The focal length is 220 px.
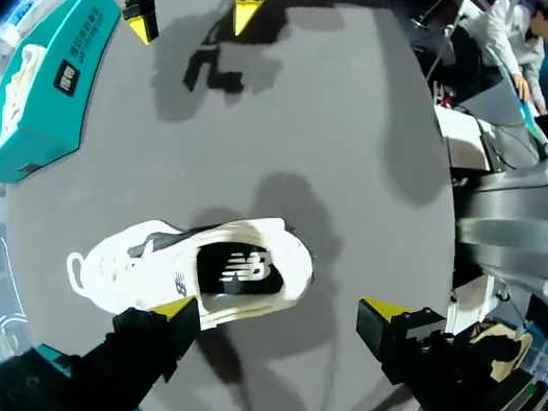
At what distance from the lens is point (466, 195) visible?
20.77 inches

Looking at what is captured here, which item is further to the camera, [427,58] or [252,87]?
[427,58]

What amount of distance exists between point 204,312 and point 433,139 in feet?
1.317

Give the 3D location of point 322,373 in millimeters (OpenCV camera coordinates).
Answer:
(70, 254, 257)

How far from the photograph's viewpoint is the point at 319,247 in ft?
0.872

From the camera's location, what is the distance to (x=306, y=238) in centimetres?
26.6

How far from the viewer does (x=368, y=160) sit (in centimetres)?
27.6

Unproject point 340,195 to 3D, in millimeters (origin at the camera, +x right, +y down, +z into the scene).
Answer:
(83, -13, 271)

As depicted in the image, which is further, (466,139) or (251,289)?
(466,139)

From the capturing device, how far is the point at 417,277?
0.273 metres

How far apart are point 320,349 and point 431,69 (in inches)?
66.94

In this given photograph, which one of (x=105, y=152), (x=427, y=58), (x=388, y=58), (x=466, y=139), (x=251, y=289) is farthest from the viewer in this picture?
(x=427, y=58)

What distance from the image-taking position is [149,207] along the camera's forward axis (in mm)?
254

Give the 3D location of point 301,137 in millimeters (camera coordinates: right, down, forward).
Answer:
(34, -87, 271)

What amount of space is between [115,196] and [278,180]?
0.752 feet

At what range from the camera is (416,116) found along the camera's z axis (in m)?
0.286

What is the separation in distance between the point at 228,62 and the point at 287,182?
201mm

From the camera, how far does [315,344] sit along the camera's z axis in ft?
0.851

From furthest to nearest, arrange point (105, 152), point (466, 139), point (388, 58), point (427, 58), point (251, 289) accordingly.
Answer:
point (427, 58), point (466, 139), point (388, 58), point (105, 152), point (251, 289)

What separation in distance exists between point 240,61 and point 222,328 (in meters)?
0.372

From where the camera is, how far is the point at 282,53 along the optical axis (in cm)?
27.6

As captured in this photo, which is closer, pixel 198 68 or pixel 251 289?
pixel 251 289

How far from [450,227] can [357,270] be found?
0.192 meters
